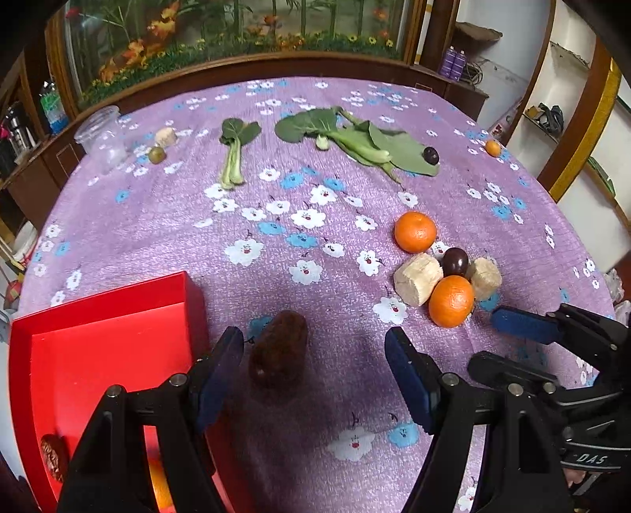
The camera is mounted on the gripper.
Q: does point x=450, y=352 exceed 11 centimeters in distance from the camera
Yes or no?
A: yes
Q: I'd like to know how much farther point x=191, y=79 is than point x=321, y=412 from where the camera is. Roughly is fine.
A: 60 centimeters
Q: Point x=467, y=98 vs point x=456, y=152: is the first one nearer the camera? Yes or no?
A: no
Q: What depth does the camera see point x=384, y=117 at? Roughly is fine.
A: 34 centimeters
